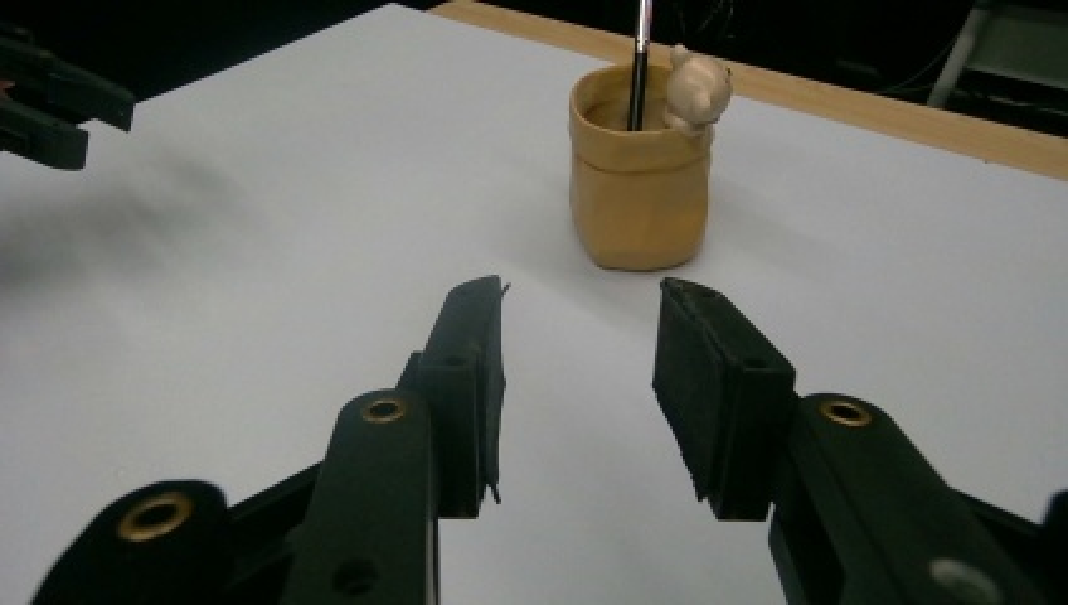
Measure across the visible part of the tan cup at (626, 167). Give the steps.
Real size ≈ 6.4 cm
Edges: (573, 167), (709, 167)
Size in pixels = 709 - 573 = 136 px
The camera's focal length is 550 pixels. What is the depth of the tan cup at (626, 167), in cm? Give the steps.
Depth = focal length × real size / size in pixels = 550 × 6.4 / 136 = 25.9 cm
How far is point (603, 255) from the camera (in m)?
0.281
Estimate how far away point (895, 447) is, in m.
0.063
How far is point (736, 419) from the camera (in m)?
0.074
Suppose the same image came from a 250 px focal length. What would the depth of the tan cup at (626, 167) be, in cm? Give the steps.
Depth = focal length × real size / size in pixels = 250 × 6.4 / 136 = 11.8 cm
